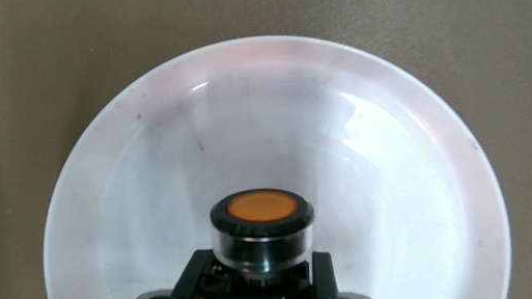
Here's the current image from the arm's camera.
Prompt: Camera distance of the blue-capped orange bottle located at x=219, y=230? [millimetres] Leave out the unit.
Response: Blue-capped orange bottle not visible.

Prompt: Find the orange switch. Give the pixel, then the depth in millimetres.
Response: x=262, y=230, 120 millimeters

